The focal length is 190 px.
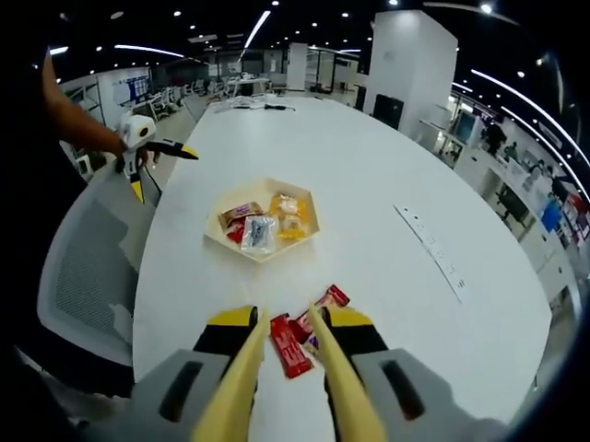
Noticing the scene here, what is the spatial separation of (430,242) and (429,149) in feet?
9.938

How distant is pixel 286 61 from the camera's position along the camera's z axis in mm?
4531

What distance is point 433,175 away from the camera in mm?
615

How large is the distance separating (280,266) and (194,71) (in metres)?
7.206

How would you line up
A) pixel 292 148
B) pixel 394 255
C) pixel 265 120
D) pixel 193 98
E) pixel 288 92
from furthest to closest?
pixel 288 92 → pixel 193 98 → pixel 265 120 → pixel 292 148 → pixel 394 255

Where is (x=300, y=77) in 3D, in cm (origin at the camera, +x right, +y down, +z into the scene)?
(27.7, -459.4, 488.7)

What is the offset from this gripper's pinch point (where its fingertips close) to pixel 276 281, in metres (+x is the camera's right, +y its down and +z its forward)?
(-0.036, 0.035, 0.162)

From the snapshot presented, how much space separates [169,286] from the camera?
26.1cm

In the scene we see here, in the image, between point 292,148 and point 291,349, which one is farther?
point 292,148

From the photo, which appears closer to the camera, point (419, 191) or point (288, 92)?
point (419, 191)

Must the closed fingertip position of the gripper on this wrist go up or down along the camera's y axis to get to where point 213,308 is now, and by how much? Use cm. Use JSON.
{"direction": "down", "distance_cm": 7.0}

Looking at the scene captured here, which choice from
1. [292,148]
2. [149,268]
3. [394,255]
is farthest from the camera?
[292,148]

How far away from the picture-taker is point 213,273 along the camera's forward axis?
0.289 meters

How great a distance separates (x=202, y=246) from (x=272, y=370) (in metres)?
0.241

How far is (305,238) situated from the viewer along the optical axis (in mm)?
311

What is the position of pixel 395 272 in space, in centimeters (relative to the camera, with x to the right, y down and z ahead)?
(18.5, 8.9, 30.8)

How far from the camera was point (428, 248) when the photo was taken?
349 mm

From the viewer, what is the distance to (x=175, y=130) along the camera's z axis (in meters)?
3.433

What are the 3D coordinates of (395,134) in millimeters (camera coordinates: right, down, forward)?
(607, -521, 947)

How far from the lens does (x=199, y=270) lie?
0.291 m

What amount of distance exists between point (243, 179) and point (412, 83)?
2837 mm

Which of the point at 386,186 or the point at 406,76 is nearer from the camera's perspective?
the point at 386,186

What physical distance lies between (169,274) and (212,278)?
0.084m

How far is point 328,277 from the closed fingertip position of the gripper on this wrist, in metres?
0.181

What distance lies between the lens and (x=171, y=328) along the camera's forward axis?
0.213 m

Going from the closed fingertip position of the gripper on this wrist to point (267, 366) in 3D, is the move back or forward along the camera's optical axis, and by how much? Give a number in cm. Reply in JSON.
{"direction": "forward", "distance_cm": 6.9}
